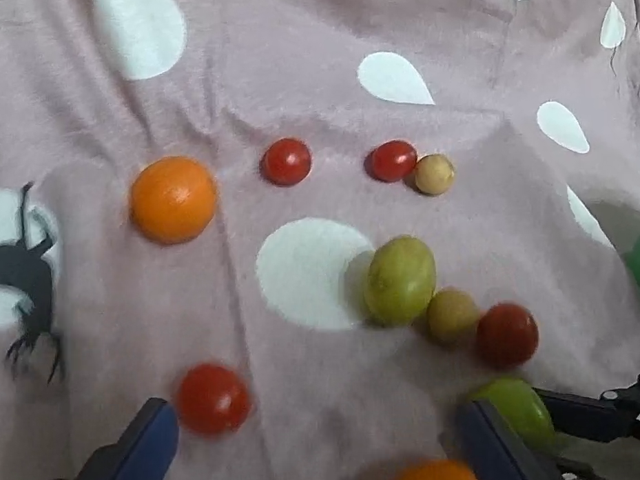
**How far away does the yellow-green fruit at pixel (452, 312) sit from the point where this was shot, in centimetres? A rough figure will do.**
Its depth is about 19 centimetres.

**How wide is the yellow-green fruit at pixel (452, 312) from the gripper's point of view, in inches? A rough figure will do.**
Probably around 1 inch.

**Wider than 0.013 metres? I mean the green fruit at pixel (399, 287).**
yes

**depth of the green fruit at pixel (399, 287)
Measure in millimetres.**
Roughly 186 millimetres.

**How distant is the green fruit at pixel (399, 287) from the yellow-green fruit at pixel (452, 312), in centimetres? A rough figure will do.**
roughly 3 centimetres

